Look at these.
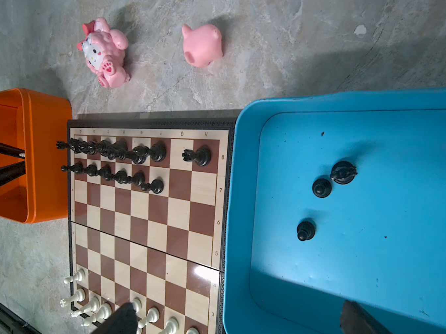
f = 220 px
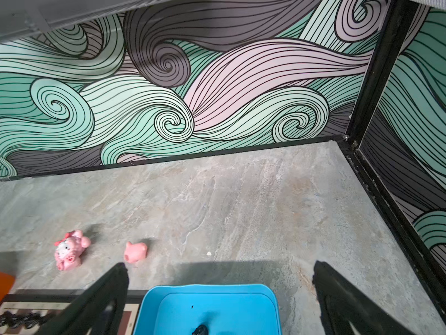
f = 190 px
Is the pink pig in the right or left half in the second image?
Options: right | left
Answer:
left
